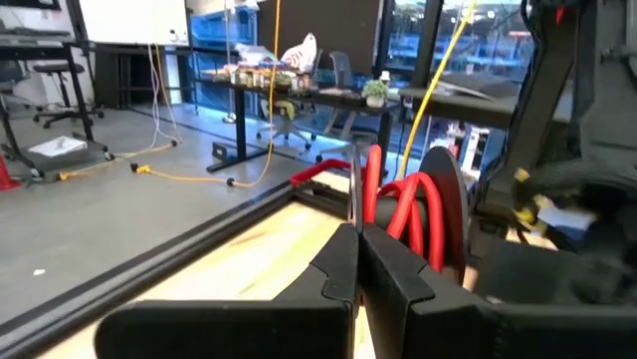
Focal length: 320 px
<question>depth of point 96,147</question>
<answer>3.0 m</answer>
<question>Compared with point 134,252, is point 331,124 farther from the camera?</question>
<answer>Yep</answer>
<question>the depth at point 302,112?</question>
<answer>3.6 m</answer>
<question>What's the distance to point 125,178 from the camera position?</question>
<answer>2.7 m</answer>
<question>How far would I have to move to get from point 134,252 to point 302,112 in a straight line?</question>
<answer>2.3 m</answer>
